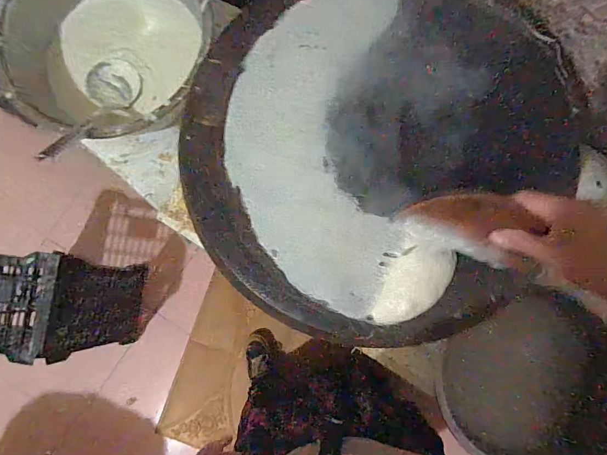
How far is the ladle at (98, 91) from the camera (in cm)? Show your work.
Edge pixels: (114, 60), (53, 158)
Physical size ≈ 23.6 cm
Size in the image = √((114 − 53)² + (158 − 60)²) = 115 px
Focal length ≈ 370 px
Distance from the camera = focal length × physical size ÷ size in the image = 370 × 23.6 ÷ 115 = 75.9 cm
